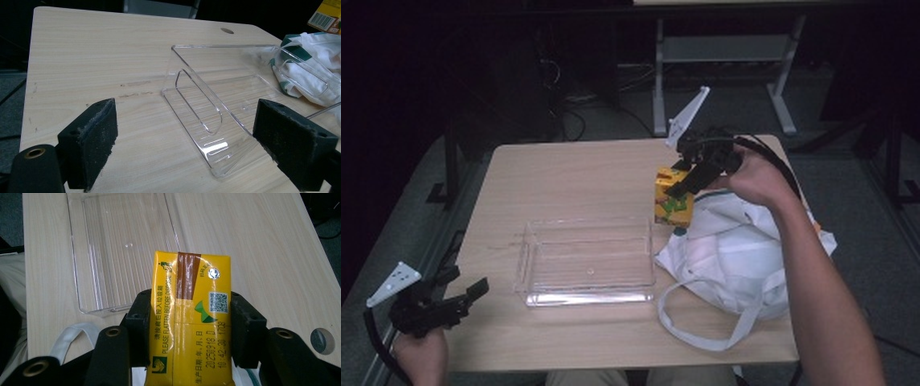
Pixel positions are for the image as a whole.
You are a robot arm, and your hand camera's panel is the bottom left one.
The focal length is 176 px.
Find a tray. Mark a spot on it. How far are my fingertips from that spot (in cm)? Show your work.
Where the fingertips would meet: pixel (184, 299), depth ≈ 11.2 cm
Tray: pixel (121, 253), depth ≈ 33.6 cm
Forward = object depth - fingertip depth = 33.6 - 11.2 = 22.4 cm
Right of the fingertips ≈ -10.3 cm
Down from the fingertips ≈ -7.5 cm
Straight-line distance = sqrt(forward^2 + right^2 + down^2) = sqrt(22.4^2 + (-10.3)^2 + (-7.5)^2) = 25.8 cm
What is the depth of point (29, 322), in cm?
29.4
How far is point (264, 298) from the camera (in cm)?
34.2
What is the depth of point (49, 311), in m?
0.301
